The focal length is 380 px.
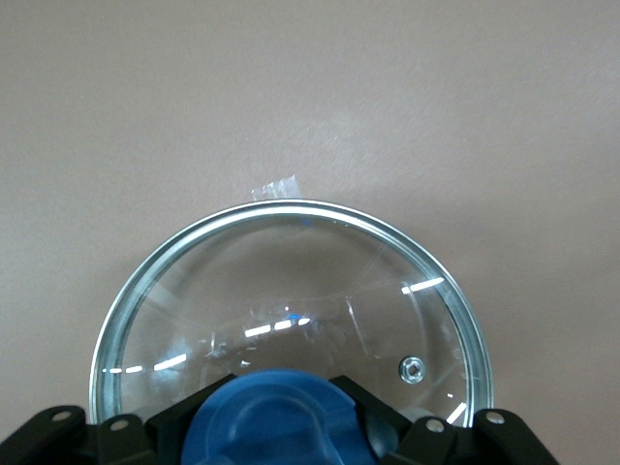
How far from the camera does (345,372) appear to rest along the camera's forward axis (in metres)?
0.188

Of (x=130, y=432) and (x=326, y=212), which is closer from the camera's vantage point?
(x=130, y=432)

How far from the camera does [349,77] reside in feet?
0.632

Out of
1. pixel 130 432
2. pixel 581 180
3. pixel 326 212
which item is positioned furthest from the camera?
pixel 581 180

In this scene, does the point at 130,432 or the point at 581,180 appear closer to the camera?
the point at 130,432

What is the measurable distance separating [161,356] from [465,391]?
15.5cm

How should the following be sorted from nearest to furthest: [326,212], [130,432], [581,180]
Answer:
[130,432], [326,212], [581,180]

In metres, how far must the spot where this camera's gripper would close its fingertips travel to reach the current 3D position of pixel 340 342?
0.035

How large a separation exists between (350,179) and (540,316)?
0.127m

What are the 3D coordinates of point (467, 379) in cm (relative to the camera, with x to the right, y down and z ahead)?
(7.5, 6.9, 18.0)

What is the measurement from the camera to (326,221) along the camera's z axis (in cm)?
18.5

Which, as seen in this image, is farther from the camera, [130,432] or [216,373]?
[216,373]

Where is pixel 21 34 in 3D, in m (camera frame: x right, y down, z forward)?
(-0.148, -0.103, 0.191)

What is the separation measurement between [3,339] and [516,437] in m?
0.243

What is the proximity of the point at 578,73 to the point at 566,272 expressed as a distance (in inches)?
4.11

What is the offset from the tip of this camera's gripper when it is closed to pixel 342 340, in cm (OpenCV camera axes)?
(2.5, -1.0, 2.3)

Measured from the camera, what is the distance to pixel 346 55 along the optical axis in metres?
0.192

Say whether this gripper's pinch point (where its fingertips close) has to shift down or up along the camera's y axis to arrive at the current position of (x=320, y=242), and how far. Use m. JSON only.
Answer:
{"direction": "up", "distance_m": 0.059}

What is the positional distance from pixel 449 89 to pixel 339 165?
0.227ft

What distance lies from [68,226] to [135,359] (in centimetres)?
7.9

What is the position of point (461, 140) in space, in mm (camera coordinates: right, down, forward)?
(78, -50, 195)

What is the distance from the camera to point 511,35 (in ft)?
0.629

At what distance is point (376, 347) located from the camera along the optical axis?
0.188m

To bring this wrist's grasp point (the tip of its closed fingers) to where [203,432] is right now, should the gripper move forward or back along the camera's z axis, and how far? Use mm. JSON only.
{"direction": "back", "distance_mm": 56}

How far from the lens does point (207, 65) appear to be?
19.2 centimetres

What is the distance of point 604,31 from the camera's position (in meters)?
0.192

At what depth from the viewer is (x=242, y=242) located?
0.609 feet
